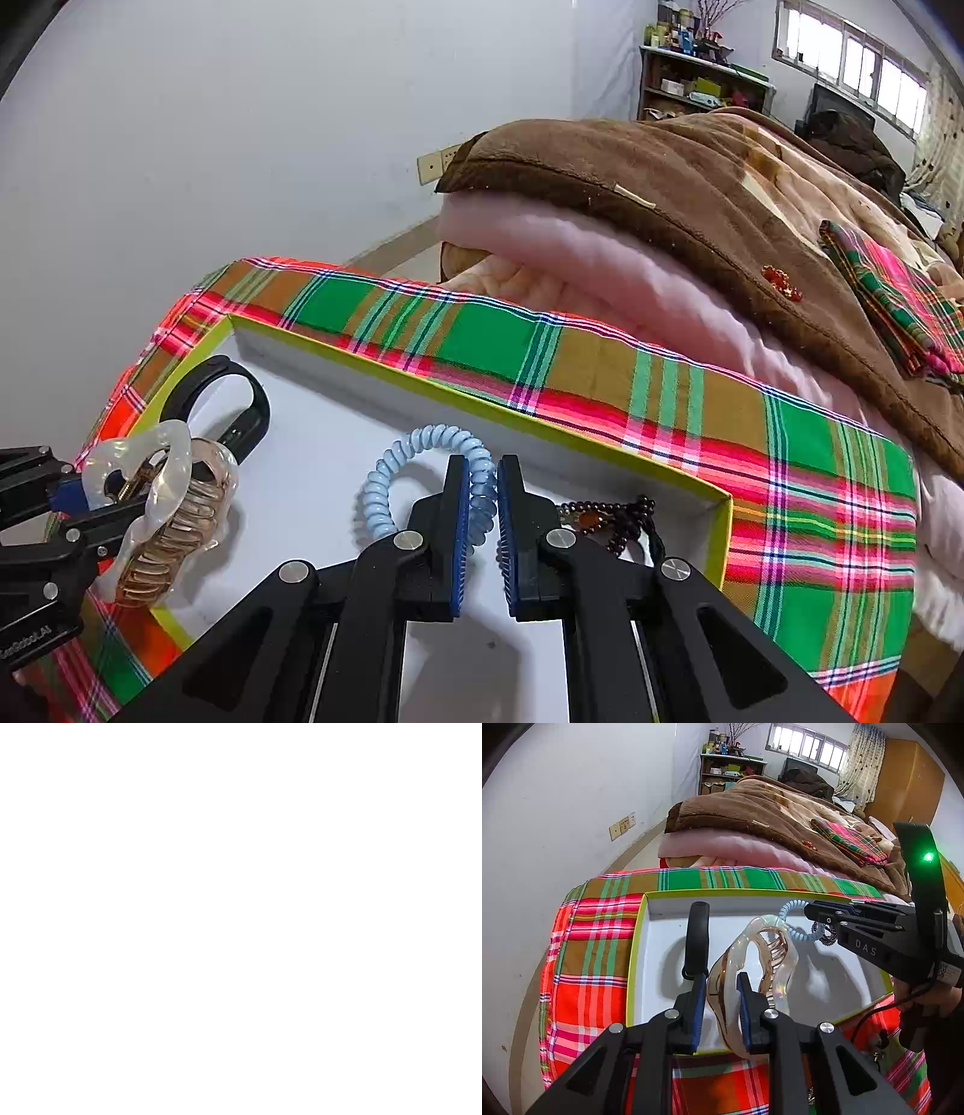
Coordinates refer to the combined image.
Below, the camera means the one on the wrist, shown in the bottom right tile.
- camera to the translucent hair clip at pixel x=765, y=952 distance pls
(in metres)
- The translucent hair clip at pixel x=765, y=952 is at a depth of 0.126 metres.
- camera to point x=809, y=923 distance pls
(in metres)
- Point x=809, y=923 is at a depth of 0.223 metres.
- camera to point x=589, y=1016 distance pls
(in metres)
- Point x=589, y=1016 is at a depth of 0.125 metres.
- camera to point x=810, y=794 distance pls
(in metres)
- Point x=810, y=794 is at a depth of 1.476 metres.
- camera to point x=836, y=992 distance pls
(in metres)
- Point x=836, y=992 is at a depth of 0.169 metres.
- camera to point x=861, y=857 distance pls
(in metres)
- Point x=861, y=857 is at a depth of 0.458 metres.
